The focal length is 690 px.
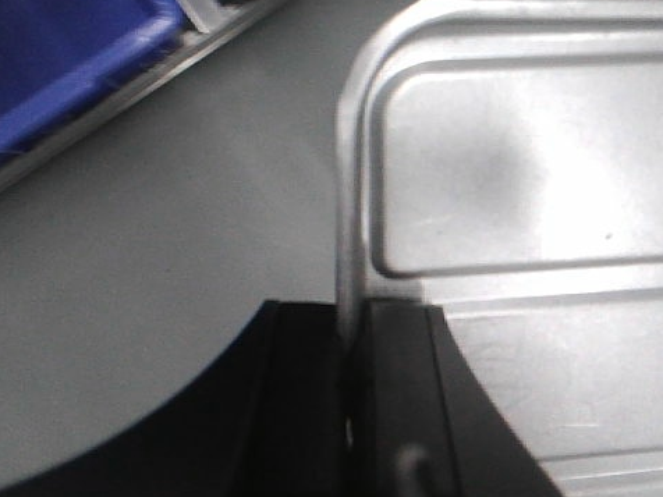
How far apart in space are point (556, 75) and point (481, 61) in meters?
0.02

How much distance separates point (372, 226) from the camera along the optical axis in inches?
5.13

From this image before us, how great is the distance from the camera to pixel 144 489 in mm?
64

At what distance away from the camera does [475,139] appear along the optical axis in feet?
0.42

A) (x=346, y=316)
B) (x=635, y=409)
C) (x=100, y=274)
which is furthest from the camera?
(x=100, y=274)

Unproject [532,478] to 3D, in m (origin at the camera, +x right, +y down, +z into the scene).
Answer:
(0.021, 0.024, 0.074)

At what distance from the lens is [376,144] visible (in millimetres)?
127

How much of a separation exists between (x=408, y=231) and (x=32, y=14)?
2.797ft

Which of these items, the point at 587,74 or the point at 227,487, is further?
the point at 587,74

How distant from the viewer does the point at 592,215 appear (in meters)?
0.14

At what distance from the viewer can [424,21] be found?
0.12m

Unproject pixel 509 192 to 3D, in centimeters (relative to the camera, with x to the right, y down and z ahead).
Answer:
(3.5, -1.1, 13.3)

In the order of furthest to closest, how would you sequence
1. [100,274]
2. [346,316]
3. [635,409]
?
[100,274] > [635,409] > [346,316]

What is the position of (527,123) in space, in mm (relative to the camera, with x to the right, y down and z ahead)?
(37, -24, 130)

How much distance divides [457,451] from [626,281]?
0.08 metres

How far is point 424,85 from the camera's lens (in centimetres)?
12.6

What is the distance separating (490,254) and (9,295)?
94.0 cm

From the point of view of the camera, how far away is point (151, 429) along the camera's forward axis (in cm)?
7.6

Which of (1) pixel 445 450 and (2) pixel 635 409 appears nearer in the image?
(1) pixel 445 450

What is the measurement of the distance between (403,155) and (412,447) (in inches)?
2.47

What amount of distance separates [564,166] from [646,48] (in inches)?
1.08

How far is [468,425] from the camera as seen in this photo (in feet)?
0.27
